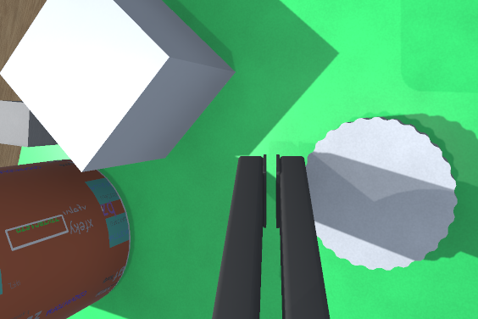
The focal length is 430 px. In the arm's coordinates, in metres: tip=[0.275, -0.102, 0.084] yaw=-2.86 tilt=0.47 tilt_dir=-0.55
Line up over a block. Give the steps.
Block: at (19, 125)
Going straight down, the gripper lands at: (290, 172)
Error right in the image ≈ -0.130 m
Error up in the image ≈ 0.019 m
Image right, in the arm's axes = (cos(yaw), sin(yaw)) = (cos(-2.86), sin(-2.86)) = (-0.961, -0.278)
Image up, in the arm's axes = (-sin(yaw), cos(yaw)) = (0.278, -0.961)
Move = error right · image right + error up · image up = -0.130 · (-0.961, -0.278) + 0.019 · (0.278, -0.961) = (0.130, 0.018) m
Target = tip + move = (0.275, -0.102) + (0.130, 0.018) = (0.405, -0.084) m
Length of the move = √(0.130² + 0.018²) = 0.131 m
Lined up before moving (within 0.02 m)? 0.131 ≥ 0.02, so no
